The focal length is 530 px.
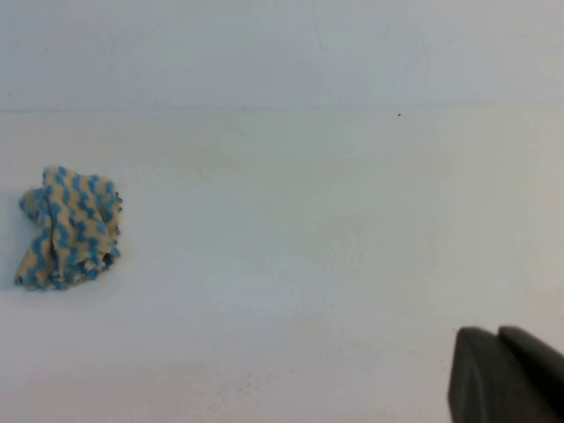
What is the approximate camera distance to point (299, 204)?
479mm

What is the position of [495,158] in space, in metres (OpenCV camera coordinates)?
(0.235, -0.063, 0.572)

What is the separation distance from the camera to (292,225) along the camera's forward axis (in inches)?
17.83

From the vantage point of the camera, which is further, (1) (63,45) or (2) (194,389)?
(1) (63,45)

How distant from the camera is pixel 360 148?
1.862ft

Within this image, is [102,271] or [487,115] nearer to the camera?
[102,271]

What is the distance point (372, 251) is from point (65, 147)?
0.314 metres

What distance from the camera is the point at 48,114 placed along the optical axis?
57.7 cm

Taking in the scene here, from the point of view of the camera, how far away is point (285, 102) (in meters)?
0.622

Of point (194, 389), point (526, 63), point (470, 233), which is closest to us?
point (194, 389)

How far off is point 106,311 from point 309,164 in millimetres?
257

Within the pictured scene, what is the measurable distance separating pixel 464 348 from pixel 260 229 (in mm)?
343

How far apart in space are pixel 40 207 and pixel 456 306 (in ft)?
1.045

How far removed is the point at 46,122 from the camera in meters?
0.562

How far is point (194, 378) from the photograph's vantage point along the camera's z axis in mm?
324

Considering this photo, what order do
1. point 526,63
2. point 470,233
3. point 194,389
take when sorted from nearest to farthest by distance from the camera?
1. point 194,389
2. point 470,233
3. point 526,63

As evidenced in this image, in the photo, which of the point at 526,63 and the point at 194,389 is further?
the point at 526,63

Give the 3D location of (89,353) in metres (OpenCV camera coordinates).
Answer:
(-0.115, 0.085, 0.332)

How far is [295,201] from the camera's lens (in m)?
0.482

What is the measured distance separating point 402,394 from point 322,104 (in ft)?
1.275

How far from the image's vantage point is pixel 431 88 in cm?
64.3

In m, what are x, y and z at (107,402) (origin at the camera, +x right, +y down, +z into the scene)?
(-0.096, 0.106, 0.307)

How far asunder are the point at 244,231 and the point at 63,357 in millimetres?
170
